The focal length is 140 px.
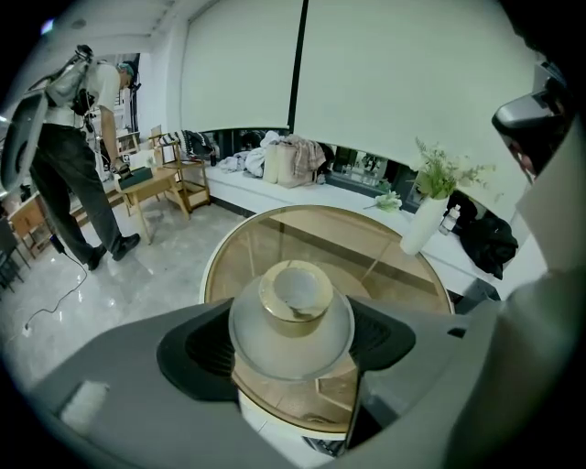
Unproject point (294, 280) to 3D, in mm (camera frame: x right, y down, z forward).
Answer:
(1, 28, 76)

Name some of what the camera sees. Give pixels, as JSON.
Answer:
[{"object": "small glass container", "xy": [291, 317]}]

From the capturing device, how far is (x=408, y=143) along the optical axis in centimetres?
57.3

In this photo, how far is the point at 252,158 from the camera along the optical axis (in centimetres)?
87.7

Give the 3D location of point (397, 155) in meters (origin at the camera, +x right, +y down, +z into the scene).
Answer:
(0.621, -0.452, 0.638)

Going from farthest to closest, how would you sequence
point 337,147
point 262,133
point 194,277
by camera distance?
point 262,133
point 337,147
point 194,277

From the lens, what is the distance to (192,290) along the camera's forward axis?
2.095ft

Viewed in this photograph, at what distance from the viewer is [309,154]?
794mm

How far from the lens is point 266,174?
886mm

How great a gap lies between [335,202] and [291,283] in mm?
786

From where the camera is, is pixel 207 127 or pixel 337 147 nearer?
pixel 337 147

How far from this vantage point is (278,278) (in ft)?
0.247

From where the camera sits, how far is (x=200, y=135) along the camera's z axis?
954 mm

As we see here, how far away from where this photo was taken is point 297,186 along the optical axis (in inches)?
35.57

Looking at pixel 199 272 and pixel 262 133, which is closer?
pixel 199 272

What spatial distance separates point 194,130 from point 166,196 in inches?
35.91

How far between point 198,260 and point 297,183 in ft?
2.736

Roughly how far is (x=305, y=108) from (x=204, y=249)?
1.205 m
